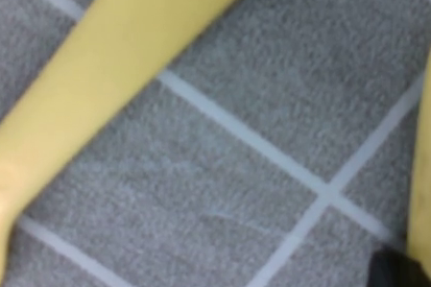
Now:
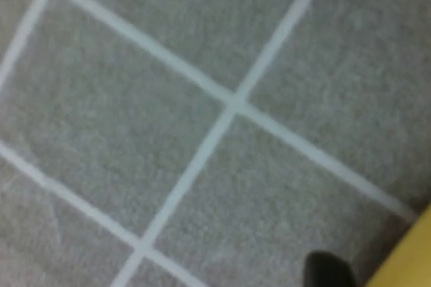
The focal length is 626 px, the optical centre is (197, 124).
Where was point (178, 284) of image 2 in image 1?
out of view
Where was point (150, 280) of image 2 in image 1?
out of view
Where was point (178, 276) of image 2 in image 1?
out of view
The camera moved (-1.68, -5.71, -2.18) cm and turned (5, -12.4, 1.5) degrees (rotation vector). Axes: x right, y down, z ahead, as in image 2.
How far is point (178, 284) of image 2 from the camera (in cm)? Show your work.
Same point in image 1: out of view, so can't triangulate
Estimated depth: about 13.6 cm
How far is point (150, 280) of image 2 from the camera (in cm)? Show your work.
Same point in image 1: out of view, so can't triangulate
Estimated depth: about 13.7 cm
